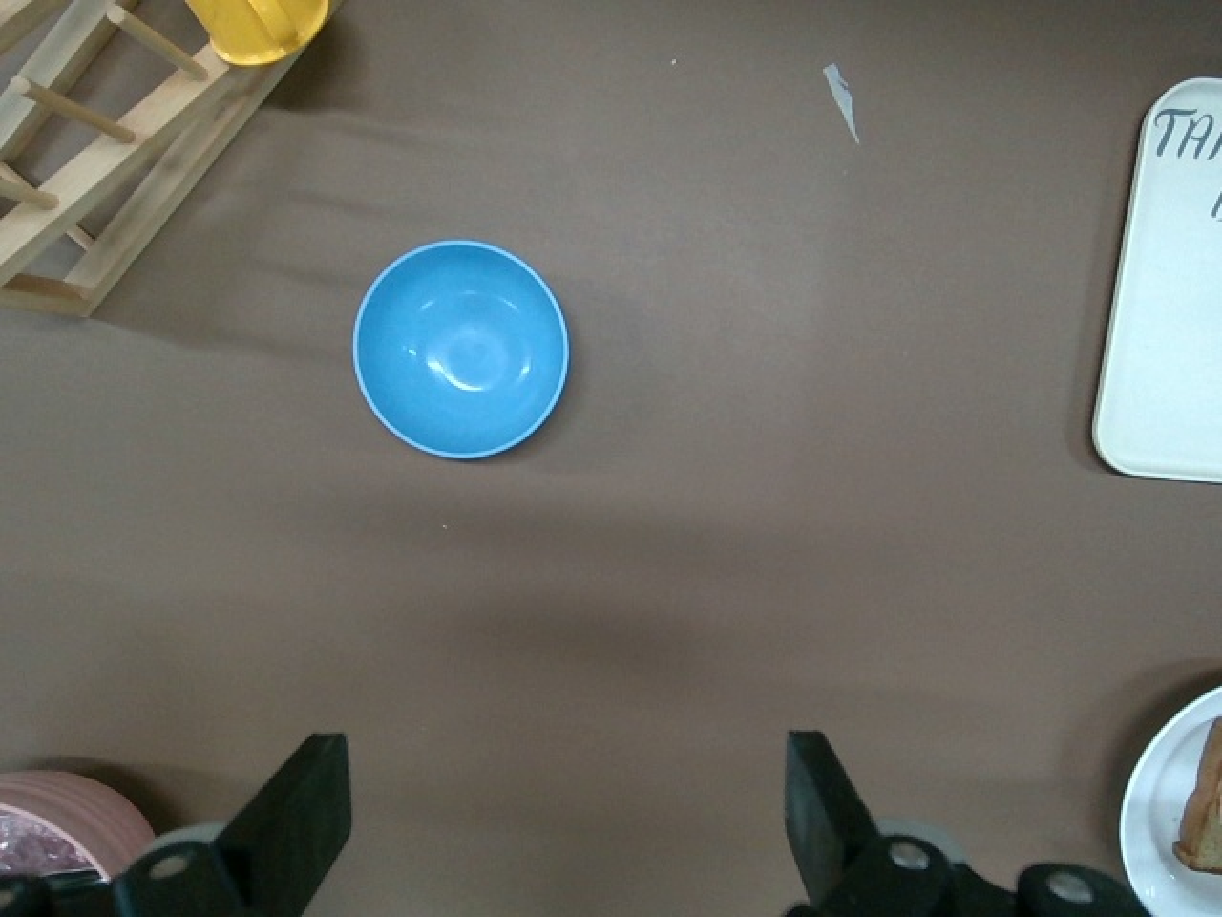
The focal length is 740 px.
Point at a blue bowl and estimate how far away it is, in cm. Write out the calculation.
Location: (459, 348)
Edges: (461, 241), (461, 459)
Apparent size = 459 - 241 = 218 px
Actual size ~ 13.5 cm
Depth = focal length * actual size / apparent size = 740 * 13.5 / 218 = 45.8 cm
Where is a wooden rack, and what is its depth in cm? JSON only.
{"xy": [105, 161], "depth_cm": 42.2}
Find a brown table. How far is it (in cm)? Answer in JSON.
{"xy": [766, 572], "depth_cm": 52.9}
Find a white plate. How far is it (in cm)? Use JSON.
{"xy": [1163, 810], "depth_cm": 54.6}
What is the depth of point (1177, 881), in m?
0.543
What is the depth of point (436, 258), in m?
0.457
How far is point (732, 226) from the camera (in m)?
0.500
